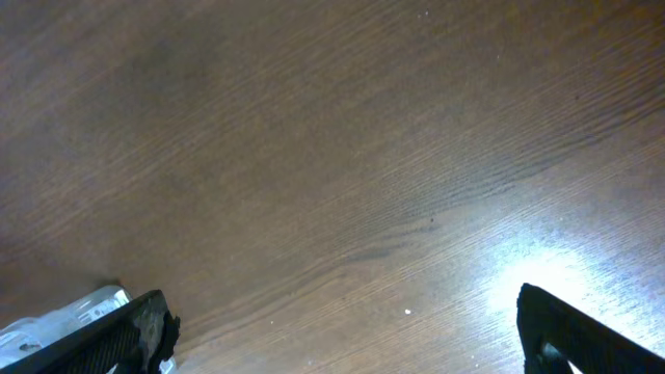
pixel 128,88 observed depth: 12 inches.
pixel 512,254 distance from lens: 12 inches.
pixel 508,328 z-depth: 12 inches.
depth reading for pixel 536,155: 12 inches.
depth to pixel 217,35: 12 inches.
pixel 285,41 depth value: 12 inches.
